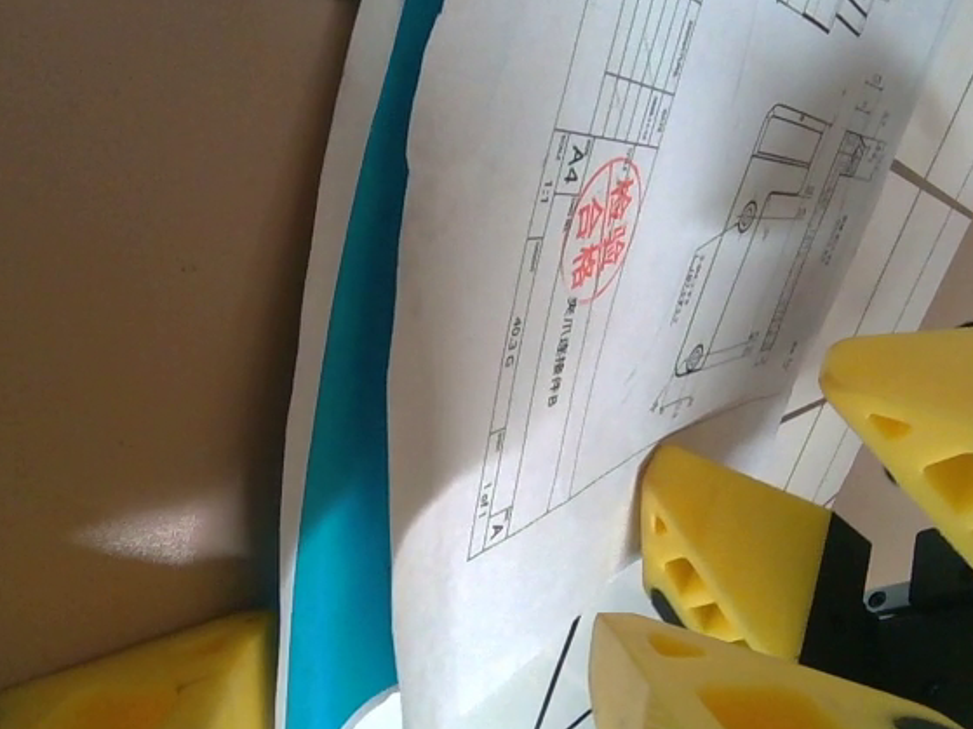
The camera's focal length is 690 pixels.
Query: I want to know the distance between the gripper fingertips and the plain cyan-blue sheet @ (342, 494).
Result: The gap is 24 millimetres.
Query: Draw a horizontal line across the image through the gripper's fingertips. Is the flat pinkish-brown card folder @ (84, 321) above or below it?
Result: The flat pinkish-brown card folder @ (84, 321) appears above the gripper's fingertips in the image.
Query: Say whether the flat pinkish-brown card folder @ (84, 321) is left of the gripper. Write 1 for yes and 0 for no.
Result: 1
